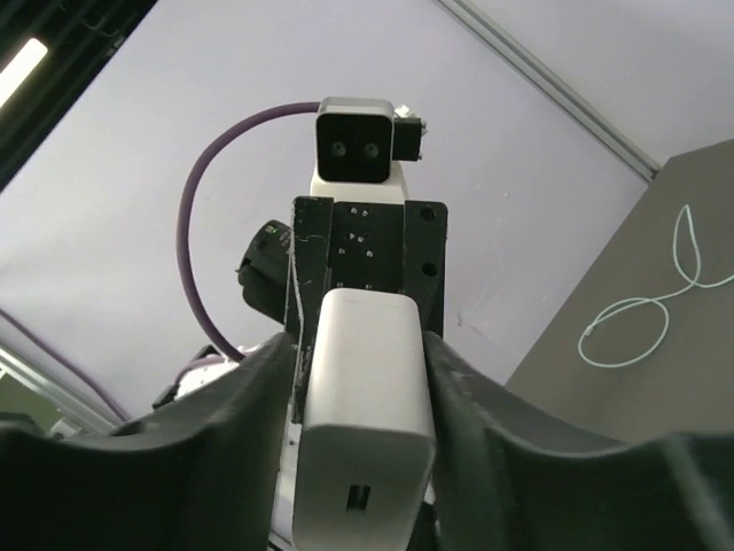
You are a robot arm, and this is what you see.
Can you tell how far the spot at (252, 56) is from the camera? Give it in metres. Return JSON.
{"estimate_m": 0.839}
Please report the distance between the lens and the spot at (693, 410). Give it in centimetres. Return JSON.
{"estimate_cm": 46.8}
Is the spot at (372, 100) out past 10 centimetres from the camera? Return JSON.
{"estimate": true}
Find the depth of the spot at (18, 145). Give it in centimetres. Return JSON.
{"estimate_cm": 211.3}
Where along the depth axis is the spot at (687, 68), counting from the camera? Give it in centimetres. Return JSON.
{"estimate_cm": 66.5}
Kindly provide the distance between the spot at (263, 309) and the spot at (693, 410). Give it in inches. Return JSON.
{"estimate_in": 17.9}
